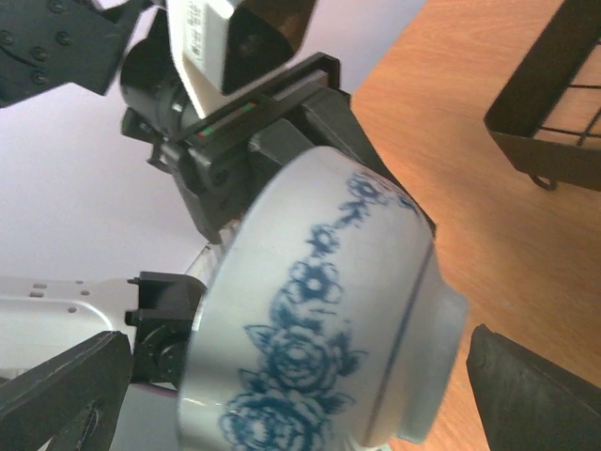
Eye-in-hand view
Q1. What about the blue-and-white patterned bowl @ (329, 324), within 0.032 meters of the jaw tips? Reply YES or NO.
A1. YES

